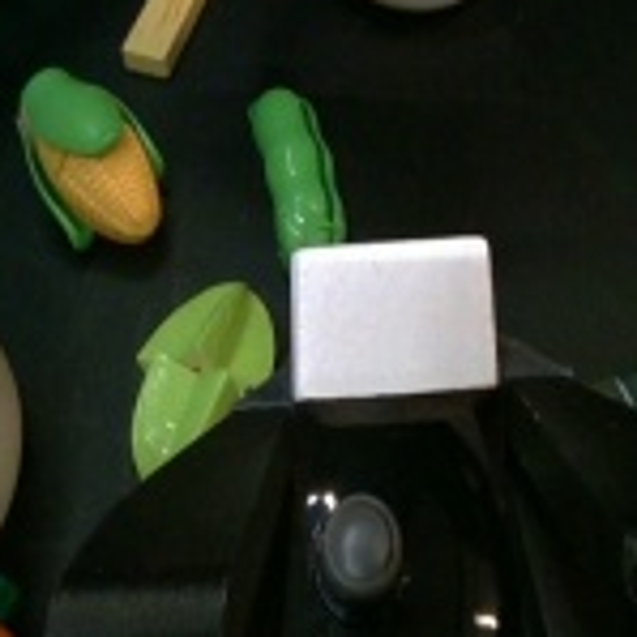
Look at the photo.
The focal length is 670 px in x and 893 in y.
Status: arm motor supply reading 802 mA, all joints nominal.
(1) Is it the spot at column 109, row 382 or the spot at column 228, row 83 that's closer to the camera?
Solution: the spot at column 109, row 382
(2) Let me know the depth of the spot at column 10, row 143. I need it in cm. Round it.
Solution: 35cm
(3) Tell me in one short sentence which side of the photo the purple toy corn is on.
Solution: The toy corn is on the left side, but its kernels are orange-yellow, not purple.
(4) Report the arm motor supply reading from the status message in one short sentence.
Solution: The arm motor supply reading is 802 mA.
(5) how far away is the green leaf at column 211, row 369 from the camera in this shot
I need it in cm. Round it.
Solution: 24cm
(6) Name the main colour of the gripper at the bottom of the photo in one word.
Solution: Black
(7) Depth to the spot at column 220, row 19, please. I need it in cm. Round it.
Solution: 38cm
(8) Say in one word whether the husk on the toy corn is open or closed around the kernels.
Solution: Open
